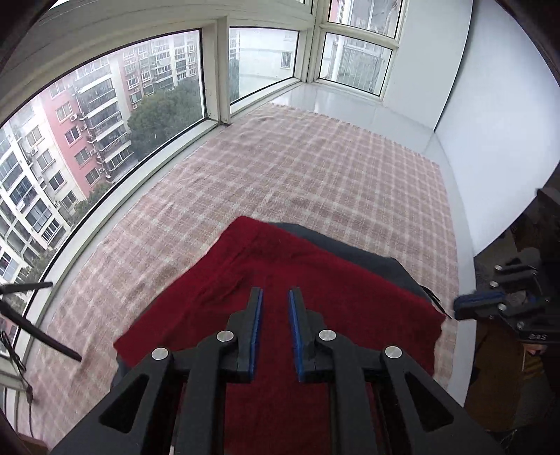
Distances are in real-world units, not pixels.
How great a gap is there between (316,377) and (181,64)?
1.967 ft

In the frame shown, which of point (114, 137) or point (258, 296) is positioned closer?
point (258, 296)

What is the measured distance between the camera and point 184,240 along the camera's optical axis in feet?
1.046

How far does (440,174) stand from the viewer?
54.2 centimetres

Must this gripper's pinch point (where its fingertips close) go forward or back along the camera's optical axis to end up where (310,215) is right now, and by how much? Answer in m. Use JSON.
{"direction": "forward", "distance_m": 0.243}

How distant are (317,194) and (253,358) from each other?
14.54 inches

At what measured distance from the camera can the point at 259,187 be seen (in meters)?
0.402

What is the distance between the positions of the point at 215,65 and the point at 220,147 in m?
0.249

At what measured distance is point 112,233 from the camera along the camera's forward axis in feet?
1.009

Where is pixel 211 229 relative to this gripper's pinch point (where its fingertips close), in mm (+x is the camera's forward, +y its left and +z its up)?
(206, 107, 47)

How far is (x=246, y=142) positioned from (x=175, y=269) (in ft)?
1.161

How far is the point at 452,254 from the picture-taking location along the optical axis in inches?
13.93

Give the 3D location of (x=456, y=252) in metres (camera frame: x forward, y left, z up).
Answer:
(0.359, -0.410, -0.037)

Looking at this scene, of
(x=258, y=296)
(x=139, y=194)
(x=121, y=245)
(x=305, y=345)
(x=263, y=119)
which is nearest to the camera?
(x=305, y=345)

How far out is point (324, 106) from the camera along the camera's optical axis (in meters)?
0.704

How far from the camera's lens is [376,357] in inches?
2.56

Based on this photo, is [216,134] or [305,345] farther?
[216,134]

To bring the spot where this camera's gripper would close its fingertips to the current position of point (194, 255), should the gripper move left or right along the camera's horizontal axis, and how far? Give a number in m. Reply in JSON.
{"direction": "left", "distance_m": 0.125}

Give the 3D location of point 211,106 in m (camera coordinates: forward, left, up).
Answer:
(0.523, 0.195, 0.382)

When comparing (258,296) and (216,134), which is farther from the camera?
(216,134)

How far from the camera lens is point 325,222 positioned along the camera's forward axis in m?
0.367

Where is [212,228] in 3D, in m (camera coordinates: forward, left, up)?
(0.336, 0.106, 0.013)

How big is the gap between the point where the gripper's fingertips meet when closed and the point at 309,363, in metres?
0.067

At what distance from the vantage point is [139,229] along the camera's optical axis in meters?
0.319

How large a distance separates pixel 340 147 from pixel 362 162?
74mm

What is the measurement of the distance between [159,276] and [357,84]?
1.214m

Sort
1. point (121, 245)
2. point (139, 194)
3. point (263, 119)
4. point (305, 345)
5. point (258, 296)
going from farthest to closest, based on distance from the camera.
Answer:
point (263, 119) → point (139, 194) → point (121, 245) → point (258, 296) → point (305, 345)
